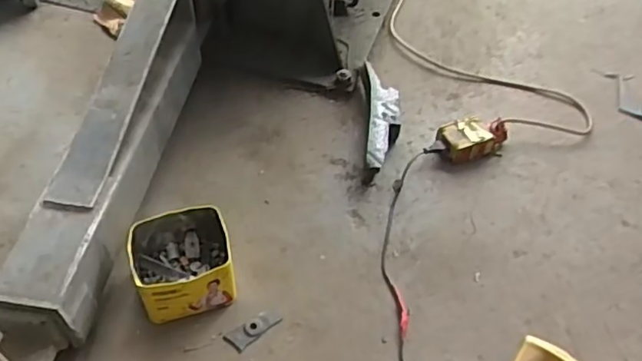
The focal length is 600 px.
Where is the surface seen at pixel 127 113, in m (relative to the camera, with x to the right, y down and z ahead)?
(-0.293, -0.101, 0.900)

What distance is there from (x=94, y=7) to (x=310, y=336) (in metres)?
0.927

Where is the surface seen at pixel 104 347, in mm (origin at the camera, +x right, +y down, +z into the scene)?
(-296, 228, 815)

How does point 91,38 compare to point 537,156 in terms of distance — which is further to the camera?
point 91,38

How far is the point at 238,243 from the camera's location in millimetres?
952

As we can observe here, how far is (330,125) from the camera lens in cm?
113.8

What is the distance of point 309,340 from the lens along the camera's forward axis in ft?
2.743

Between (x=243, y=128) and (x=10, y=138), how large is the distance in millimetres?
415

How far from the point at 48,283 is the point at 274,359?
30.9 centimetres

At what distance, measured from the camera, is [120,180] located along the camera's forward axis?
867 millimetres

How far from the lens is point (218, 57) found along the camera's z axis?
1225mm

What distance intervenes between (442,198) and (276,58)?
0.450 meters

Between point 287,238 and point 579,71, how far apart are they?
0.800 metres

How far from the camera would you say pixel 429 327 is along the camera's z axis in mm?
864

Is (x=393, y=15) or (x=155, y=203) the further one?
(x=393, y=15)

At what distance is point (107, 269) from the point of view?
0.844m

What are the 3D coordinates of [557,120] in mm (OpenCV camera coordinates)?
(464, -117, 1173)

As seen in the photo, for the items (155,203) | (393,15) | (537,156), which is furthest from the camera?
(393,15)

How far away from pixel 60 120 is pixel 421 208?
0.685 m

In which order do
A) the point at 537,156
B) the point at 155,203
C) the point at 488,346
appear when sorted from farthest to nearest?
the point at 537,156 → the point at 155,203 → the point at 488,346

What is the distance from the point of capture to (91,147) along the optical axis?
0.868m

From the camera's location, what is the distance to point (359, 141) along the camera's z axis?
111.0 centimetres

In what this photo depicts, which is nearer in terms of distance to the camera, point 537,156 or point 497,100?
point 537,156
